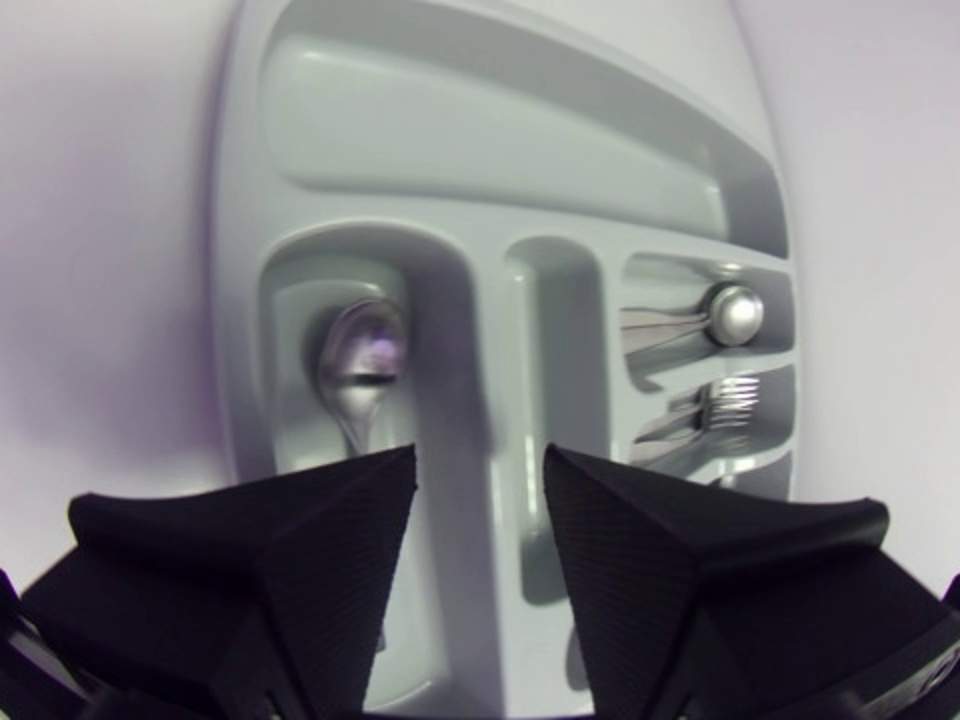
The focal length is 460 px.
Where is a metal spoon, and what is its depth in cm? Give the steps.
Pixel: (365, 351)
Edges: (336, 417), (387, 300)
Size in the image = sqrt((387 - 336)**2 + (417 - 300)**2) = 128 px
True size ~ 3.9 cm
Depth = focal length * true size / size in the image = 460 * 3.9 / 128 = 14.0 cm
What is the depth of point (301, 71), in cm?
12.9
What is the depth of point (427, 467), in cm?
14.7
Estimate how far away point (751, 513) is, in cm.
6.1
